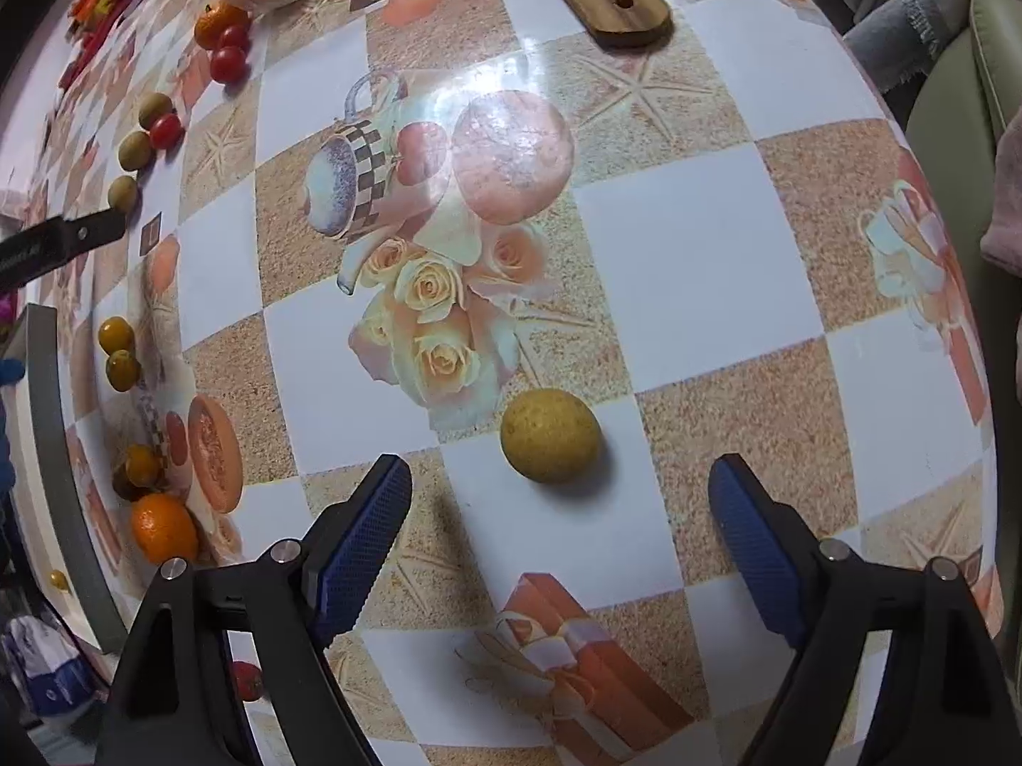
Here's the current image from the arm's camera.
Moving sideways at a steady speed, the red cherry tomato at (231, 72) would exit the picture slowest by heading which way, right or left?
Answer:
right
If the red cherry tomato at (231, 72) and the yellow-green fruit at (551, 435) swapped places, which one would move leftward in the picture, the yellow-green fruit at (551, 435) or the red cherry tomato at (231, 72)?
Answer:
the yellow-green fruit
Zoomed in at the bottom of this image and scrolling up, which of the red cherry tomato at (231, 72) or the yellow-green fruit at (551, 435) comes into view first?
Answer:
the yellow-green fruit
